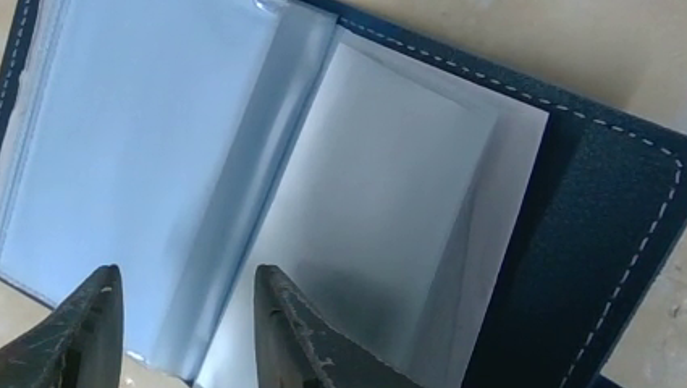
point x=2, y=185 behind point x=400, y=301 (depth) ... 2.9 cm
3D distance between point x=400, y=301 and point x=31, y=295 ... 10.2 cm
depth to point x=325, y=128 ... 15.1 cm
